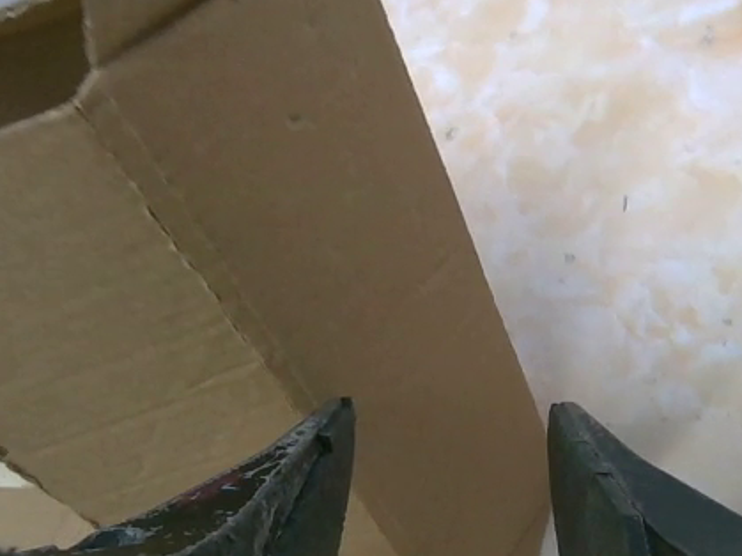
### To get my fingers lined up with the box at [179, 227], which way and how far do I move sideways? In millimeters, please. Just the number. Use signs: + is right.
-45

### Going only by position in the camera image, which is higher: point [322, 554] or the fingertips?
the fingertips

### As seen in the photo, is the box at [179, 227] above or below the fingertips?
above

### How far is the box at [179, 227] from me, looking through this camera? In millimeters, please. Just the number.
119

